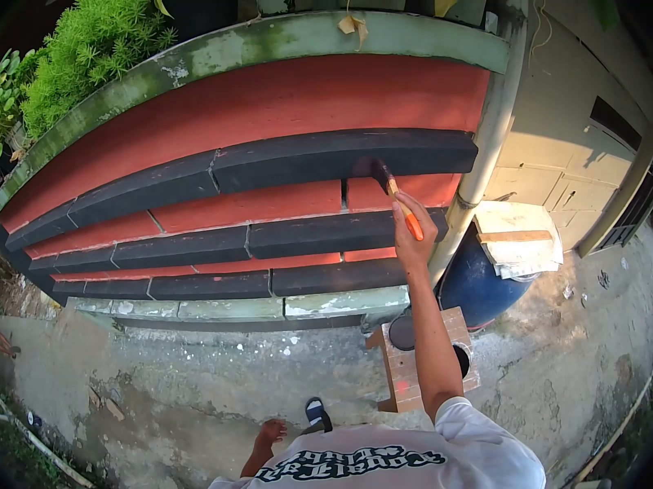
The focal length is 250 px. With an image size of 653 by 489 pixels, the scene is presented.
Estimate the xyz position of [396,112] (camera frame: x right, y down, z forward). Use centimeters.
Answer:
(15.7, -29.2, 48.4)

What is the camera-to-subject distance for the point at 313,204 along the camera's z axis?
698 mm

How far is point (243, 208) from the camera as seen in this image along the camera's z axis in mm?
692

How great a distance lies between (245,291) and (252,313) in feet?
0.966

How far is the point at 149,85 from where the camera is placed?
28.7 centimetres

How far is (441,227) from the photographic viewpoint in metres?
0.719

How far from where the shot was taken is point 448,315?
1145 millimetres

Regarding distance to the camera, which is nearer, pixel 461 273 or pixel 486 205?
pixel 486 205

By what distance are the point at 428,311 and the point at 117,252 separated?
1019 mm

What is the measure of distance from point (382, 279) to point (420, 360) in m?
0.574

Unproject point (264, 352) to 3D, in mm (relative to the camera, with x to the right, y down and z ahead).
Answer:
(-401, 701, 1484)

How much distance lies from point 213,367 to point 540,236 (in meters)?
2.077

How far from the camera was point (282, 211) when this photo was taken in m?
0.707

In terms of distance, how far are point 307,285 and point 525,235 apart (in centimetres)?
105.0

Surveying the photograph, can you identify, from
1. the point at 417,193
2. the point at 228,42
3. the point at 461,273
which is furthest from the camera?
the point at 461,273

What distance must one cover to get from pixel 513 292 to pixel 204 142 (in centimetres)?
137.5

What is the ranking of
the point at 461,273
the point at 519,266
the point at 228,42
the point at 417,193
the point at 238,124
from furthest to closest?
the point at 461,273, the point at 519,266, the point at 417,193, the point at 238,124, the point at 228,42

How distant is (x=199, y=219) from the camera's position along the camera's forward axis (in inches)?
27.20

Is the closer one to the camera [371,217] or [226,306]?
[371,217]

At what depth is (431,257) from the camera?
1.105 metres

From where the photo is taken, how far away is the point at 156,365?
1.357 meters

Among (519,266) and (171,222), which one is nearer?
(171,222)

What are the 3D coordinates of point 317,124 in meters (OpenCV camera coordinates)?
(-0.019, -0.265, 0.508)
